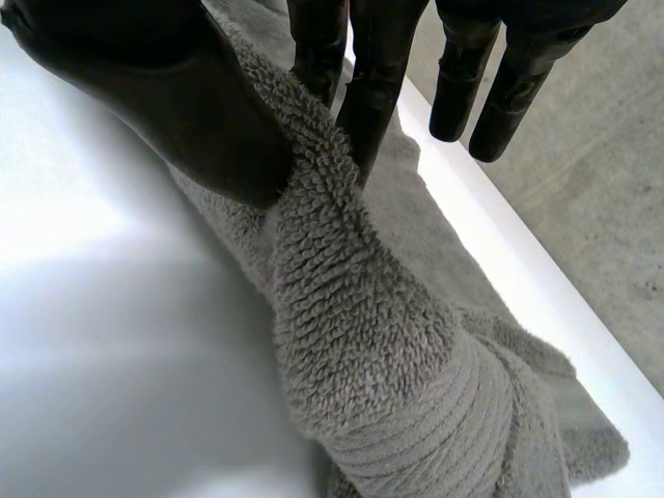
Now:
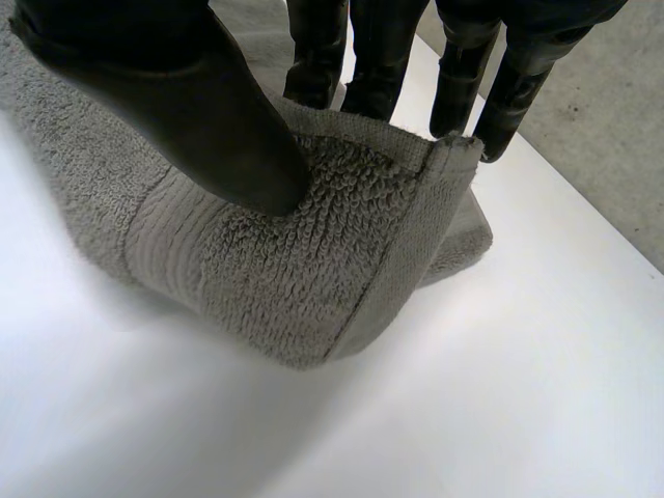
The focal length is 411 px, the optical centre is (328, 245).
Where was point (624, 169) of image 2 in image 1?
out of view
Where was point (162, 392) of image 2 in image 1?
out of view
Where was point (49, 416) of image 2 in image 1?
out of view
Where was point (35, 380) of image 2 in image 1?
out of view
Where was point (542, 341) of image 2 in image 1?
out of view
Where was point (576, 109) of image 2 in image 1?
[654, 288]
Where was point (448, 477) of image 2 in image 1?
out of view
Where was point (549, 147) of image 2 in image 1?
[616, 322]
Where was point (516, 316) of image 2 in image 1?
out of view
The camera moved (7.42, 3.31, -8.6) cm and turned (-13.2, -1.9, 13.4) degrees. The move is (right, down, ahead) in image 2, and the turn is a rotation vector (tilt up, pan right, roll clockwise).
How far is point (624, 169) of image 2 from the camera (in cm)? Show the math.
Same point in image 1: out of view, so can't triangulate
Estimated depth ≈ 57.6 cm
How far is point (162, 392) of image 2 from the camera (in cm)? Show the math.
Same point in image 1: out of view, so can't triangulate
Estimated depth ≈ 24.8 cm
